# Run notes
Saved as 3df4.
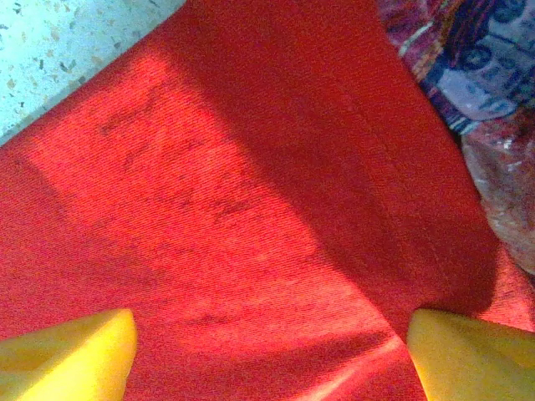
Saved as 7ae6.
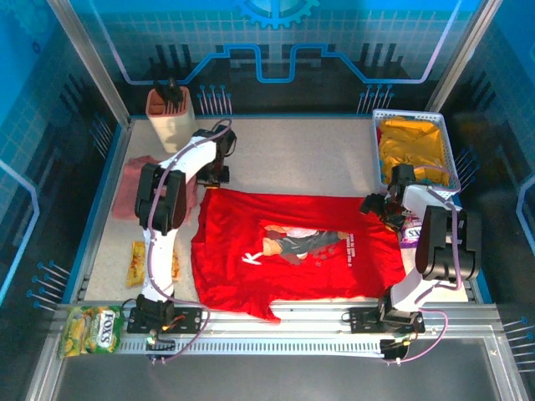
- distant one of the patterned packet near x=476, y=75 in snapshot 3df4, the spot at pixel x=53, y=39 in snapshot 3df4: spot at pixel x=53, y=39 in snapshot 3df4
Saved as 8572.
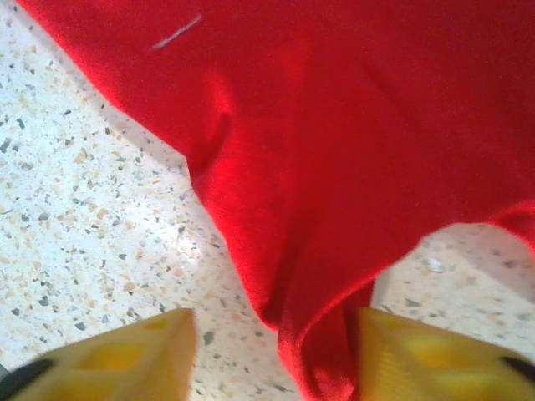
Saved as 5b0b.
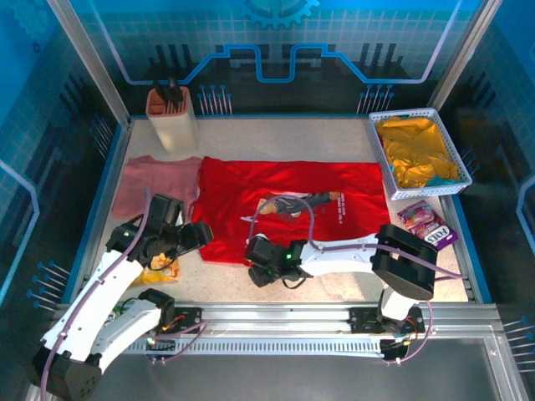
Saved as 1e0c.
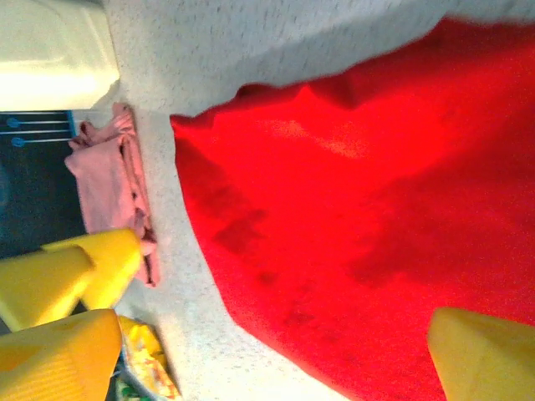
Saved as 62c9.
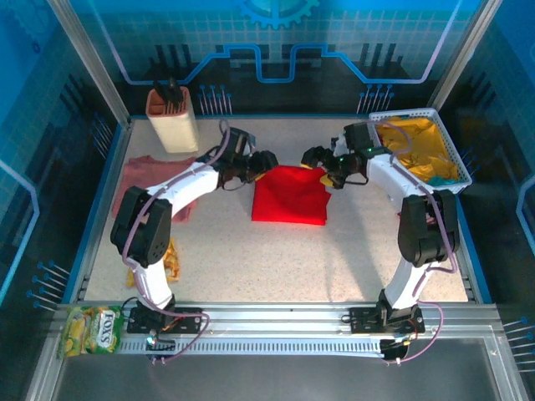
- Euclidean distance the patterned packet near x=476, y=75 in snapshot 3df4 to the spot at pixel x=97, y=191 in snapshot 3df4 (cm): 10.2
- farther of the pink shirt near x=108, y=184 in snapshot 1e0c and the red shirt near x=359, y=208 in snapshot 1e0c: pink shirt
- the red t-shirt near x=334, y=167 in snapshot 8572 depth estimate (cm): 8.5
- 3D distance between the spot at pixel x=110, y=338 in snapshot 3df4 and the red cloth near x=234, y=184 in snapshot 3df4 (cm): 4.9
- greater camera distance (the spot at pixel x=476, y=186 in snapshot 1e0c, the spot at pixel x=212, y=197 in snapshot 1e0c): spot at pixel x=212, y=197 in snapshot 1e0c
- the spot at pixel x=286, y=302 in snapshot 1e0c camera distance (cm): 22.2
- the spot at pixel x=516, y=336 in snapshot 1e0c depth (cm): 7.1
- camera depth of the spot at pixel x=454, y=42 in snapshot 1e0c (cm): 13.7
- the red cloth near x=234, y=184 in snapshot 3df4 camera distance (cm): 8.7
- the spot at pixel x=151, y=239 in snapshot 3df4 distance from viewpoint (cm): 9.8
